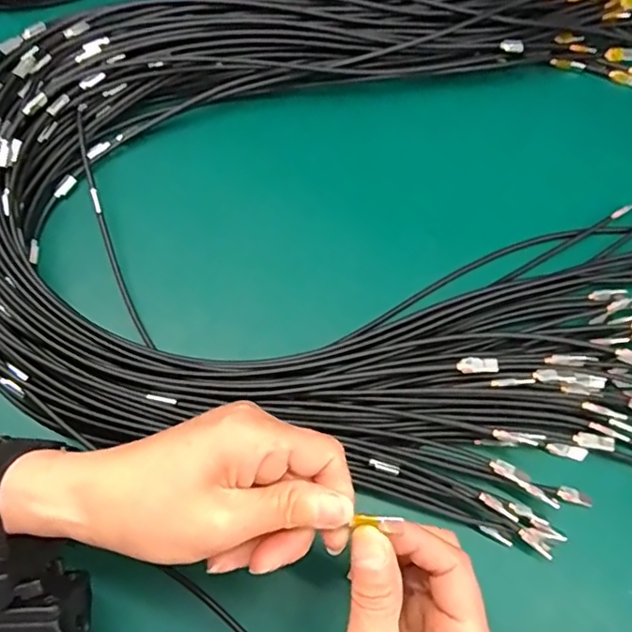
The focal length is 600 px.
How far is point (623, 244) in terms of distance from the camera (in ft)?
1.37

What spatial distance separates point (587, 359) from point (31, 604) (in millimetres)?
327

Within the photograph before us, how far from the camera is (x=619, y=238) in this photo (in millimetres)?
417

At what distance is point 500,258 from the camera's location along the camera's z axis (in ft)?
1.34

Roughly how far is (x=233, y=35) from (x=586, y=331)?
0.31 metres

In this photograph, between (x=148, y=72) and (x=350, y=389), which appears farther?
(x=148, y=72)

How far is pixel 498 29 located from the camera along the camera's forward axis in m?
0.45

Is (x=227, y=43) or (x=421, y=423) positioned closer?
(x=421, y=423)

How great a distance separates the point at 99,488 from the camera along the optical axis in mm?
226

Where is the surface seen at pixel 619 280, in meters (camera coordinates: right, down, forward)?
(0.197, -0.021, 0.399)

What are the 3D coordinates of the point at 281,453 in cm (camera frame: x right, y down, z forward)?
(-1.4, 5.5, 23.4)

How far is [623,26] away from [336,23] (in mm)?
221

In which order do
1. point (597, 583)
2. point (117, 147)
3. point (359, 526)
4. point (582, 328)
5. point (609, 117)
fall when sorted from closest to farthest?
point (359, 526)
point (597, 583)
point (582, 328)
point (117, 147)
point (609, 117)

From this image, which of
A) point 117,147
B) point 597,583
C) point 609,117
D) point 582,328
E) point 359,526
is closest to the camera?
point 359,526

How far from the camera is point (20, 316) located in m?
0.34

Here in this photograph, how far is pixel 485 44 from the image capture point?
443 mm

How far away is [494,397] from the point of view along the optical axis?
1.136ft

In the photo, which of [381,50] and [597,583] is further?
[381,50]

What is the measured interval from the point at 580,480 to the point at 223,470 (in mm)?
237

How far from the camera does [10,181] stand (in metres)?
0.37

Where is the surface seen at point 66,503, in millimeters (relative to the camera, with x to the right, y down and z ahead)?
(-98, 74, 226)

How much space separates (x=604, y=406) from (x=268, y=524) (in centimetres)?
21.5

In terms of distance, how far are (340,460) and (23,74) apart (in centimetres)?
31.2
